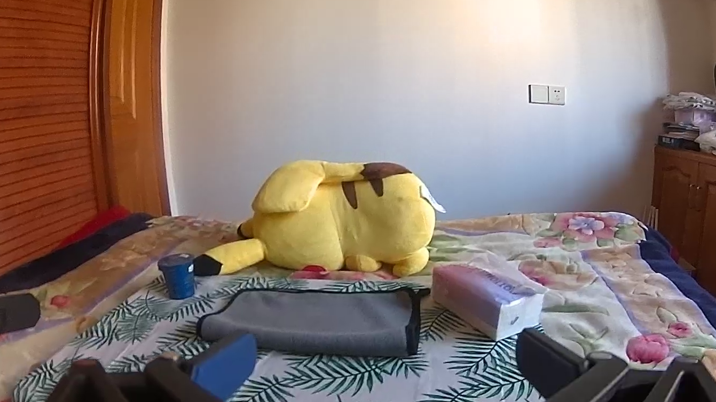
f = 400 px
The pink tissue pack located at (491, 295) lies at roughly 50 centimetres from the camera.
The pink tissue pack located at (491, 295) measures 10 centimetres across.
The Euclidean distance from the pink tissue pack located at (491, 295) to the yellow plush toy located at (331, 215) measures 40 centimetres.
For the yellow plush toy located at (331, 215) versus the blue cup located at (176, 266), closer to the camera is the blue cup.
